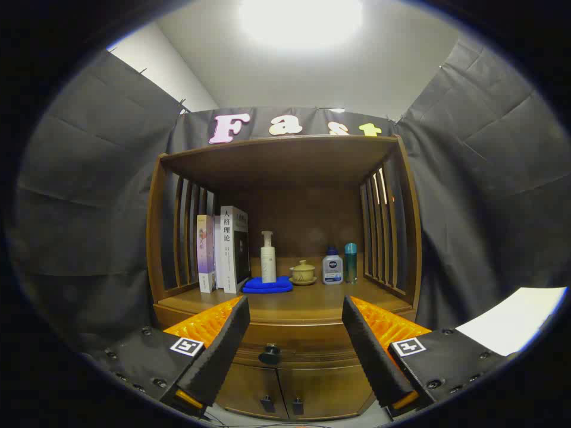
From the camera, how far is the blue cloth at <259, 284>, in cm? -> Approx. 50.0 cm.
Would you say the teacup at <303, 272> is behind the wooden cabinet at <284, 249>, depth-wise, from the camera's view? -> No.
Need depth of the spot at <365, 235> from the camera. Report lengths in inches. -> Approx. 24.5 in.
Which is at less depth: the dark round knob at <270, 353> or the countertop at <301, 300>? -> The dark round knob.
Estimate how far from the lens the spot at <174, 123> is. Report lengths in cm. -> Approx. 125.3 cm.
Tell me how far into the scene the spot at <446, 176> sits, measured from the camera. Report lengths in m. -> Approx. 0.888 m.
